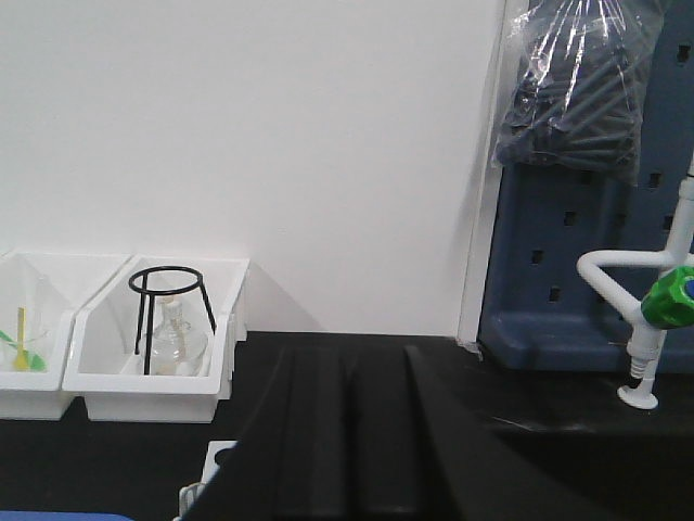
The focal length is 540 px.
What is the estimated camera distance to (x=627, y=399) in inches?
26.04

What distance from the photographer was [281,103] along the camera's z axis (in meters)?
0.69

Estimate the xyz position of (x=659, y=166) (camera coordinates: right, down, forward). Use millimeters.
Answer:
(410, -102, 699)

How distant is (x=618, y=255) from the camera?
597 millimetres

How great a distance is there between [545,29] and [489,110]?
11.5cm

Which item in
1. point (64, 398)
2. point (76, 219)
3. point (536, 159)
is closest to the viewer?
point (64, 398)

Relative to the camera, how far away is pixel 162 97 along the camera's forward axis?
67.5cm

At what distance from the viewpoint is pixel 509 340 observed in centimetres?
70.0

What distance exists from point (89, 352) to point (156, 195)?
0.760 feet

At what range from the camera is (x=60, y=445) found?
0.54 metres

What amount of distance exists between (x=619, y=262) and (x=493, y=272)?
7.01 inches

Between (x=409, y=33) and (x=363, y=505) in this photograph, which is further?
(x=409, y=33)

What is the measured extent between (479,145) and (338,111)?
19.3cm

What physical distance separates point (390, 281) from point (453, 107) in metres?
0.25

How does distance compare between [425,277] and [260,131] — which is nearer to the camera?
[260,131]

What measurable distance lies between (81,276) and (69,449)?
0.27 metres

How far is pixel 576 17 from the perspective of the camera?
621mm

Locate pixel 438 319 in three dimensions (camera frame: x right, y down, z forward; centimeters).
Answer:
(14.1, 11.1, 79.4)

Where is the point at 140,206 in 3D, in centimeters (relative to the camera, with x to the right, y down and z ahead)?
(-27.1, -5.1, 71.8)

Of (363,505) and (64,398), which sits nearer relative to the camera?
(363,505)

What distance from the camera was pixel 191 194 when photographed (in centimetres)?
71.6

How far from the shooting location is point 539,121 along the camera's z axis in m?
0.61

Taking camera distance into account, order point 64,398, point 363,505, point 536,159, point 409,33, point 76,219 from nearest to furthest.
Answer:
point 363,505, point 64,398, point 536,159, point 409,33, point 76,219
